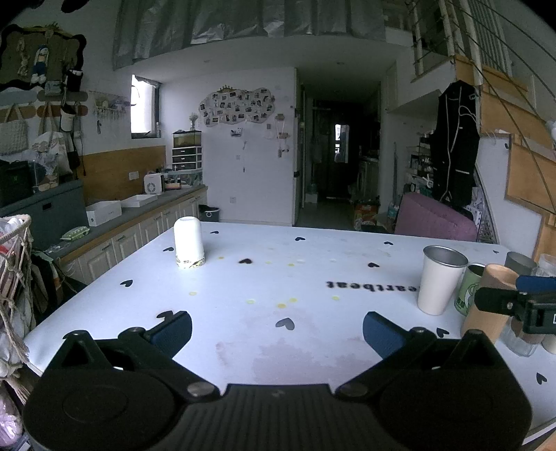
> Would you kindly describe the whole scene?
A large white surface with scattered dark marks fills the middle of a room with white walls. Several cylindrical containers stand on the right, and a long cabinet with items on top runs along the left. A doorway at the back leads to a darker passage, and black gripper parts show at the bottom of the view.
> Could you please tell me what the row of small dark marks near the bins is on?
The row of small dark marks is on the large white table.
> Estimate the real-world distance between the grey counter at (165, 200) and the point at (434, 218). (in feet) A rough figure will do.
7 ft
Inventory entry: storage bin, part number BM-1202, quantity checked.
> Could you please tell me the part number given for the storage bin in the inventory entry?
The part number given for the storage bin is BM-1202.
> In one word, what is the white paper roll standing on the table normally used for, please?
Wiping
